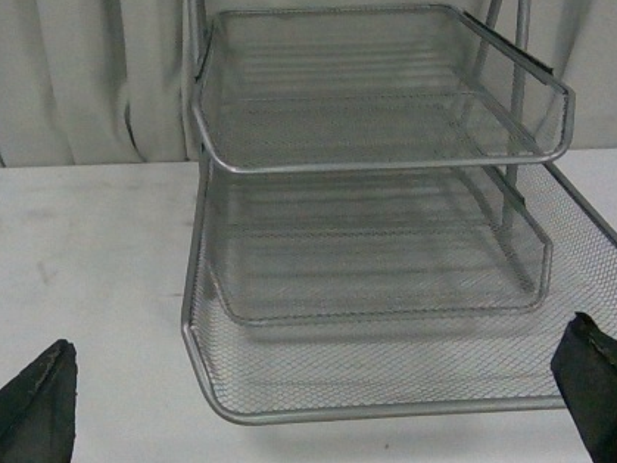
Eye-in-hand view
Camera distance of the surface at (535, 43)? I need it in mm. About 672 millimeters
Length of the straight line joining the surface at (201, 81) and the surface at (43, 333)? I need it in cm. About 24.2 centimeters
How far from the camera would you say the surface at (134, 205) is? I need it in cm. About 62.3 centimeters
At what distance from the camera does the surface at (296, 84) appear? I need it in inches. About 26.4 inches
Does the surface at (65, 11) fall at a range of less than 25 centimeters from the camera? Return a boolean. False
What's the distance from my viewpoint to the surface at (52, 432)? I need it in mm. About 85 millimeters
